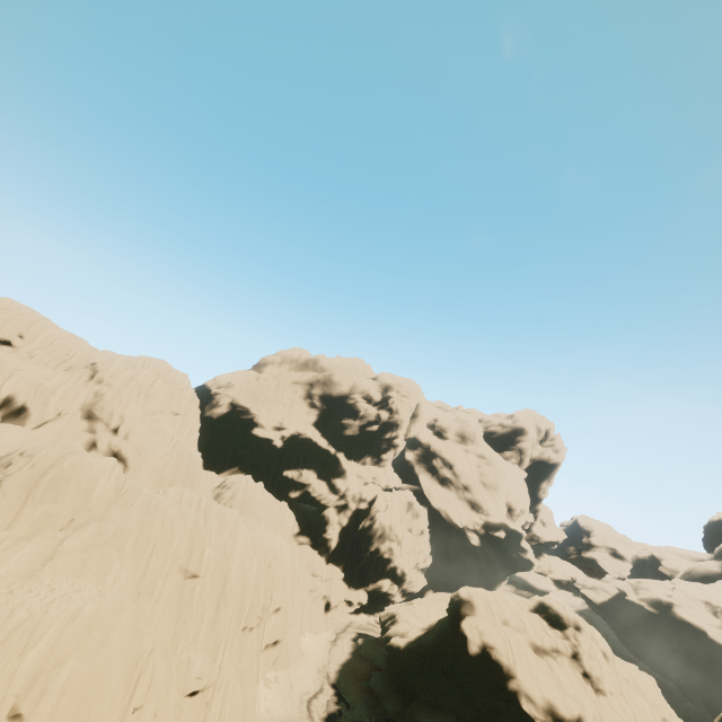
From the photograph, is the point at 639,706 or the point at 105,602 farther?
the point at 639,706

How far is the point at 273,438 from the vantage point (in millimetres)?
59125

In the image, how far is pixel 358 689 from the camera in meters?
33.3

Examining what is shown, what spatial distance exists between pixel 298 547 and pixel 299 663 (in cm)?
1577

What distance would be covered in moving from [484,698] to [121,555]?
29941 mm

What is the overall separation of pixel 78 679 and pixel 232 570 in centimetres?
1687

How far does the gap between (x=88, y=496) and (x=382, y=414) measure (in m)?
45.9

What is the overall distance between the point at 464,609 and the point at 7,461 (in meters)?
34.2

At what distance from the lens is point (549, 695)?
2591cm

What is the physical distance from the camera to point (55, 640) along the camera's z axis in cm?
1227

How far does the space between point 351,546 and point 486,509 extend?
30.7m

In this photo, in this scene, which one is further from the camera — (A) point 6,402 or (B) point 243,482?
(B) point 243,482

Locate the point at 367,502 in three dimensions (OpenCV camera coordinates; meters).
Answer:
(0.96, 21.83, 55.66)

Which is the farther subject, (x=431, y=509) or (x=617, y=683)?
(x=431, y=509)

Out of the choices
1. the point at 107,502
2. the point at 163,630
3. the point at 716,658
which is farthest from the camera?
the point at 716,658

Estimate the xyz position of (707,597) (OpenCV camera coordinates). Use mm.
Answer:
(49849, 33962, 51875)

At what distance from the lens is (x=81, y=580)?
51.7ft

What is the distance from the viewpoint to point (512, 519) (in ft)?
247

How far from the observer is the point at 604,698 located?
2778cm

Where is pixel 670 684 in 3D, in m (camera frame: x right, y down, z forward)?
(46.88, 48.93, 54.66)

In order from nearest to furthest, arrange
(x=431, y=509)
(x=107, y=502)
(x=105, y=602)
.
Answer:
(x=105, y=602) → (x=107, y=502) → (x=431, y=509)

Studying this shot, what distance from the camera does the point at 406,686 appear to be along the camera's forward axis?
31531 mm

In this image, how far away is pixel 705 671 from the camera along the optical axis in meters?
44.1
